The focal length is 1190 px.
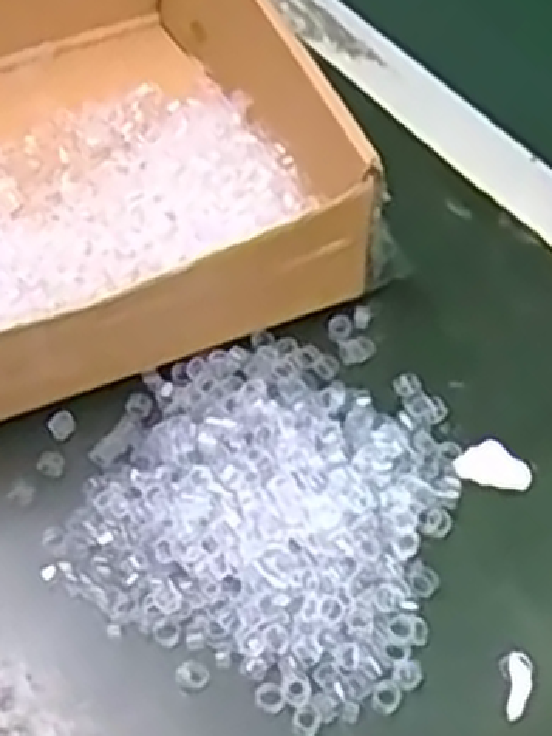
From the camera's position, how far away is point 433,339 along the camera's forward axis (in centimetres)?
46.0

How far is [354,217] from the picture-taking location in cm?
42.5

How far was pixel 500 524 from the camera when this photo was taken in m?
0.418

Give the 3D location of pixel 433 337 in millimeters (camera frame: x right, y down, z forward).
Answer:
(59, -12, 460)

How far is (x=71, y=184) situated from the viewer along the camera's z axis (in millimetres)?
494

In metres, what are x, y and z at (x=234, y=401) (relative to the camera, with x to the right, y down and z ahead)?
(-0.015, 0.012, 0.426)

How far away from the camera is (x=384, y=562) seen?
39.3 centimetres

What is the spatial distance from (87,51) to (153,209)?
4.83 inches

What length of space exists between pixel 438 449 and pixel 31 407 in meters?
0.146

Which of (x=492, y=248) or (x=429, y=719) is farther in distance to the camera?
(x=492, y=248)

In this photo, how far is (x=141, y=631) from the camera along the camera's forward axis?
38.7 centimetres

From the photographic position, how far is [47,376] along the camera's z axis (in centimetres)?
41.3

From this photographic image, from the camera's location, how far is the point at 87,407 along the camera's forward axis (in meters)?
0.432

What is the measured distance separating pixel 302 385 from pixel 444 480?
6.0 cm

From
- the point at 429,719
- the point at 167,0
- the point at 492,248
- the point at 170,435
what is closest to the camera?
the point at 429,719

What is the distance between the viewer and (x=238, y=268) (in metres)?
0.412

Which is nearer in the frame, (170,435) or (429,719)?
(429,719)

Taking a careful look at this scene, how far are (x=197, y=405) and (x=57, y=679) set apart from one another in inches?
4.24

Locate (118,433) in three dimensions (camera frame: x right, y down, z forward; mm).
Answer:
(-57, 24, 425)

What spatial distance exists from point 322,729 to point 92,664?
0.075m

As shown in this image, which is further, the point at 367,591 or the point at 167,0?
the point at 167,0

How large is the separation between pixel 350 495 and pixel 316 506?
0.012 m

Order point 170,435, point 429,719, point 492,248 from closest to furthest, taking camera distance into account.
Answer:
point 429,719
point 170,435
point 492,248
